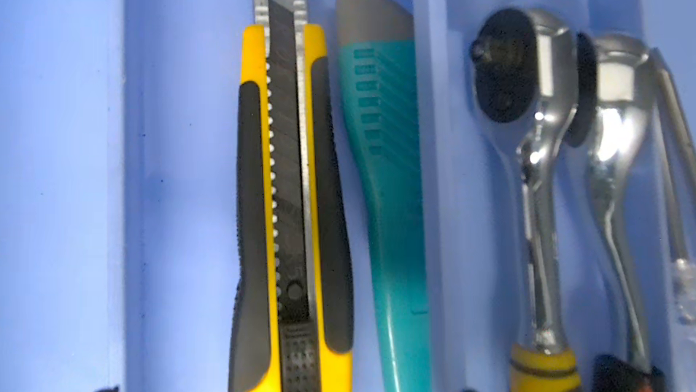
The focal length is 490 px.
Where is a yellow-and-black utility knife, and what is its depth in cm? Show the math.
Pixel: (292, 330)
Endpoints: (238, 239), (347, 241)
Size in the image = √((347 − 238)² + (241 − 239)²) = 109 px
Physical size ≈ 3.5 cm
Depth = focal length × physical size / size in the image = 490 × 3.5 / 109 = 15.7 cm
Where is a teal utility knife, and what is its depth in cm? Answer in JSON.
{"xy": [374, 23], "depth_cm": 16.5}
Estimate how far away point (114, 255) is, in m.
0.140
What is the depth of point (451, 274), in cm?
11.9
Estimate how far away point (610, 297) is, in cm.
13.3
